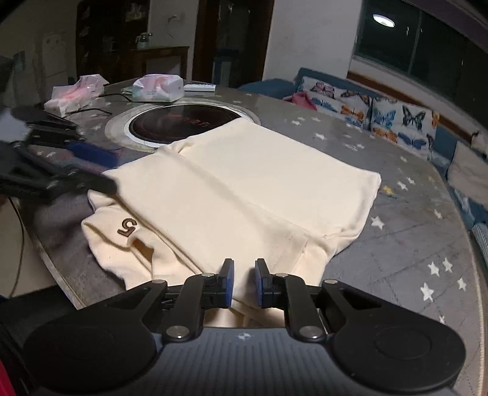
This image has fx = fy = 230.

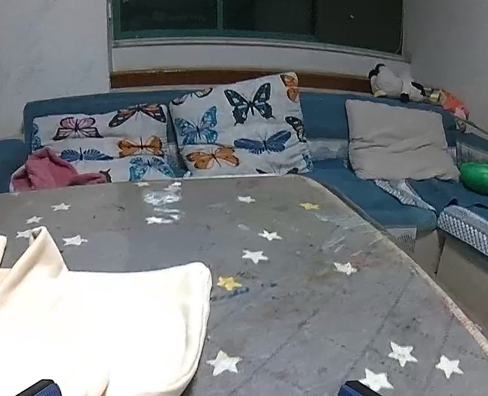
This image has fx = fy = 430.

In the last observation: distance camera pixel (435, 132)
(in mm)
2153 mm

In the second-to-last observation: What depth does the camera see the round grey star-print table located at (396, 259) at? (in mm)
206 mm

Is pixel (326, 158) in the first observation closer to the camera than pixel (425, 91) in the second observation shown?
Yes

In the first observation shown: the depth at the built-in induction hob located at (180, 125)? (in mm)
406 mm

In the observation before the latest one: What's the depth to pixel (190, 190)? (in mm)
223 mm

